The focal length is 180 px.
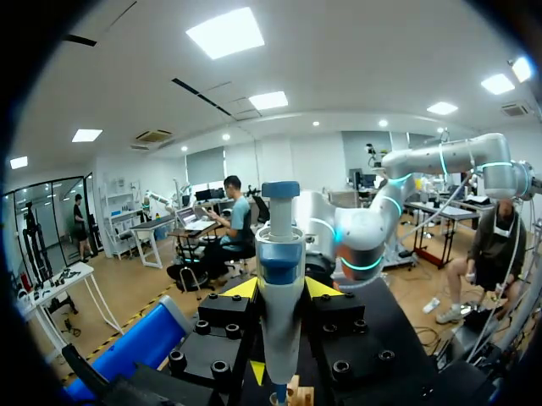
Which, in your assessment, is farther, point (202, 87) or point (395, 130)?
point (395, 130)

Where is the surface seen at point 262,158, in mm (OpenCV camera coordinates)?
(-529, -1613, 5299)

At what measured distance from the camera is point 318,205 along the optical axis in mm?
383

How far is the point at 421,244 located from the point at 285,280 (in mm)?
2999

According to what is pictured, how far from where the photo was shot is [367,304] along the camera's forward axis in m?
0.506

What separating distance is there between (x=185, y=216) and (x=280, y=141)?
12.461ft

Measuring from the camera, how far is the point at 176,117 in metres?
2.561

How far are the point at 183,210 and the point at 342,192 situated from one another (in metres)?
4.245

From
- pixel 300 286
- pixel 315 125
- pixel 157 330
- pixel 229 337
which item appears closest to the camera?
pixel 229 337

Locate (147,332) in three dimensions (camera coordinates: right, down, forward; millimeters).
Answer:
(-190, 175, 161)

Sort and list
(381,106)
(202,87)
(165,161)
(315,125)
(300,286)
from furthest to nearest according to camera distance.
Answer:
(165,161), (315,125), (381,106), (202,87), (300,286)

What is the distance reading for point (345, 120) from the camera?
3794mm

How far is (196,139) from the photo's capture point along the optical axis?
12.869 feet

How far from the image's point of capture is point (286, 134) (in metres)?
4.901

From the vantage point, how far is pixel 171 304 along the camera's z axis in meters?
0.229

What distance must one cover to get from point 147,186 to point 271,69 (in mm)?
4499

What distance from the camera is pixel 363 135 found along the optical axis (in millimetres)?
4759

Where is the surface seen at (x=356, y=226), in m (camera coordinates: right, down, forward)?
(0.148, 0.028, 0.326)

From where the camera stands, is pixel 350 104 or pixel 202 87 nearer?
pixel 202 87

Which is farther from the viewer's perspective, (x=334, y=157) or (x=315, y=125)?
(x=334, y=157)

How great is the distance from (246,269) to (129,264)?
2.698m

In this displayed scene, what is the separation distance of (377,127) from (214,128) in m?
4.373

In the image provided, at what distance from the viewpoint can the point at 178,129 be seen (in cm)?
322.8
